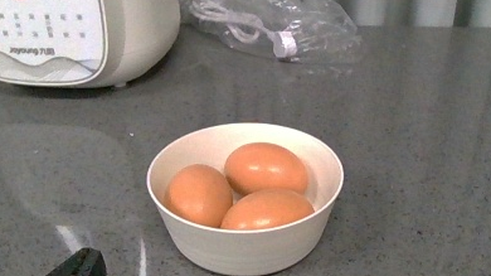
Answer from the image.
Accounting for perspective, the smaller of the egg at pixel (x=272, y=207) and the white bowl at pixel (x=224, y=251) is the egg.
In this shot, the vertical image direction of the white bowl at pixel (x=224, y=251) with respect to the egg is down.
